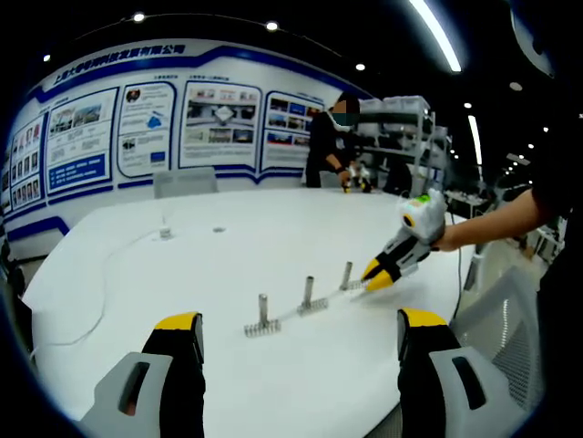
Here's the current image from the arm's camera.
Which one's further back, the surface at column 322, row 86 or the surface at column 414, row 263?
The surface at column 322, row 86 sits farther back.
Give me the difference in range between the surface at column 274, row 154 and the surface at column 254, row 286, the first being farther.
The surface at column 274, row 154 is 2055 millimeters farther back.
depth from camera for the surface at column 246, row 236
About 545 millimeters.
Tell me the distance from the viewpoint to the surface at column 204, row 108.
The depth is 1691 millimeters.
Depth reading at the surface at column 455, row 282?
361 millimeters from the camera.
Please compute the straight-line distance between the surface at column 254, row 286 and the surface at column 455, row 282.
Best guess: 497 millimeters.
